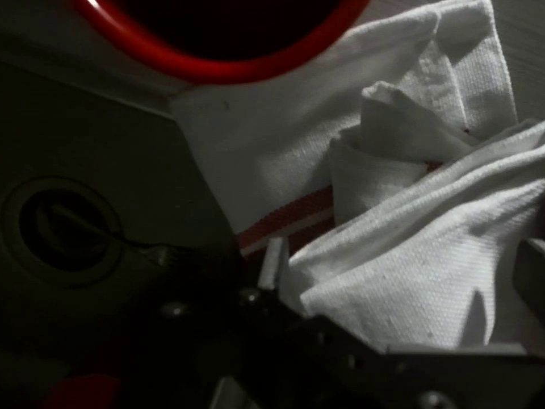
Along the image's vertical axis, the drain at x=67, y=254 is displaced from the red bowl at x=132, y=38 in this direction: down.
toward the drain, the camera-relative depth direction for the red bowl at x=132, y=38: farther
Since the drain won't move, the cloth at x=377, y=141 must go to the left in the image to meet it.
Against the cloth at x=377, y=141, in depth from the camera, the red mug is closer.
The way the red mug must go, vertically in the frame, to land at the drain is down.
